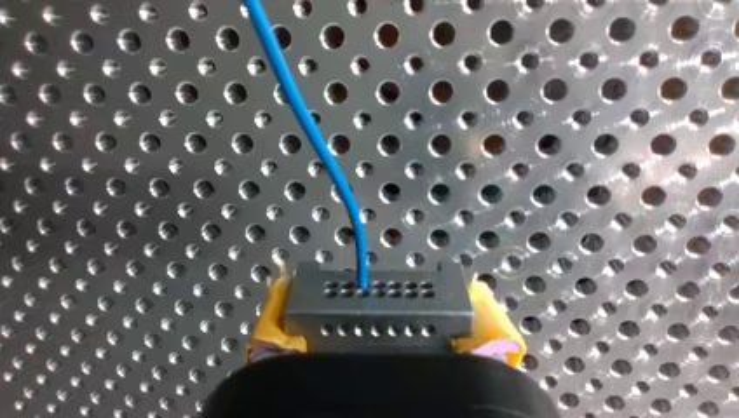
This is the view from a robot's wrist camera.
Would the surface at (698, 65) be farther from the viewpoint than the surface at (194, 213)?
No
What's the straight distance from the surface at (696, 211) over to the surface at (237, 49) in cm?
18.5 centimetres
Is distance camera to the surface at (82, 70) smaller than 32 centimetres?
Yes
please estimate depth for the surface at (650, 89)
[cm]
18.6 centimetres
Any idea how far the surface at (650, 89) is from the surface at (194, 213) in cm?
18.7 centimetres
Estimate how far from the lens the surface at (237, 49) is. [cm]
19.9 centimetres
